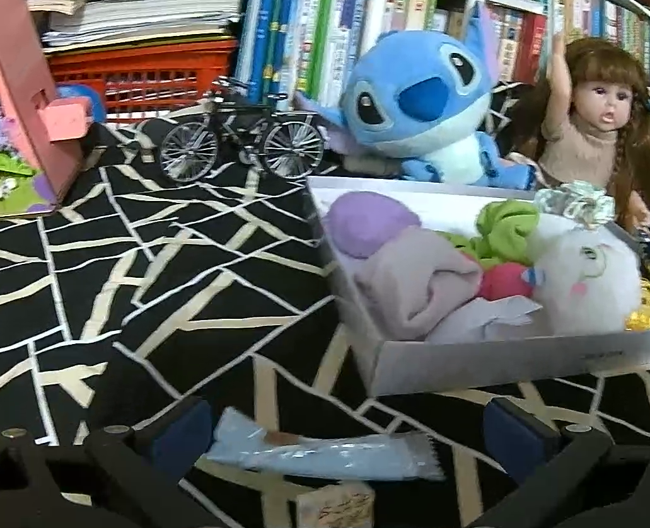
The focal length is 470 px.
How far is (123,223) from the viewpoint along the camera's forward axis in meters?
0.37

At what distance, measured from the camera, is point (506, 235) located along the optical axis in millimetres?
305

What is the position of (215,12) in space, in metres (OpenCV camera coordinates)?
(-0.112, -0.254, 0.419)

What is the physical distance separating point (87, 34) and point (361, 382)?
434mm

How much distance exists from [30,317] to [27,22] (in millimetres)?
309

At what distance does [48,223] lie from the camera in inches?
14.10

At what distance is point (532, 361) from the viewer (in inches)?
9.44

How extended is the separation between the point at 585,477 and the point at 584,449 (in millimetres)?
11

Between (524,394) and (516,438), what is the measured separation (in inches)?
6.12

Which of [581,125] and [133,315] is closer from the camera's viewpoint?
[133,315]

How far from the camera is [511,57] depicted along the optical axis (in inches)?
21.00

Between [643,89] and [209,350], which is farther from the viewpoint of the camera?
[643,89]

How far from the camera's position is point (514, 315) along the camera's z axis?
0.23 metres

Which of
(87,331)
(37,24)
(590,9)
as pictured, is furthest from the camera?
(590,9)

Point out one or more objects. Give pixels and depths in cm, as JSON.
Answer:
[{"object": "pale blue packet", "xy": [322, 455], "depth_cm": 19.6}, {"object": "tabletop", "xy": [7, 300], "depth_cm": 25.9}]

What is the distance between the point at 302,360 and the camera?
0.25 m

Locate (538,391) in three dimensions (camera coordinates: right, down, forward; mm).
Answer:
(123, 73, 244)

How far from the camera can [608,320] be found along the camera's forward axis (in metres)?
0.25
